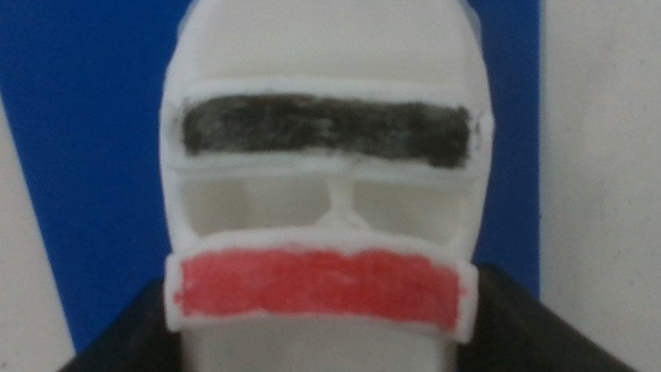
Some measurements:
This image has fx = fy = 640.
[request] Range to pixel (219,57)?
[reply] 10.6 cm
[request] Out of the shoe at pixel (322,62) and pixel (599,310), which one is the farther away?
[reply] pixel (599,310)
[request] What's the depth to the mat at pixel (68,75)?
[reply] 11.8 cm
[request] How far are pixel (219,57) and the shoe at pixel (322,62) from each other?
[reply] 1.7 cm
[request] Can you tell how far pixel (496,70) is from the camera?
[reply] 12.5 cm
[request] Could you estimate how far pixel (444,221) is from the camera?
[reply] 11.0 cm
